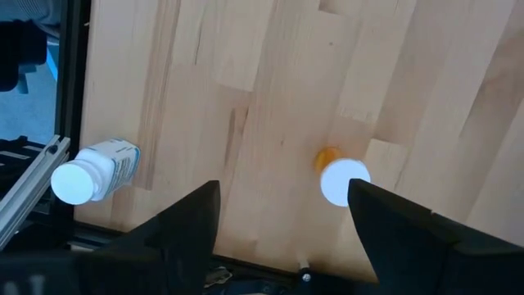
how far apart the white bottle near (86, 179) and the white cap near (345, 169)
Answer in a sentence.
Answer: The actual distance between the white bottle near (86, 179) and the white cap near (345, 169) is close to 23 centimetres.
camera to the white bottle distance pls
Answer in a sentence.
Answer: The white bottle lies at roughly 24 centimetres from the camera.
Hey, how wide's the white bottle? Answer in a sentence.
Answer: The breadth of the white bottle is about 5 centimetres.
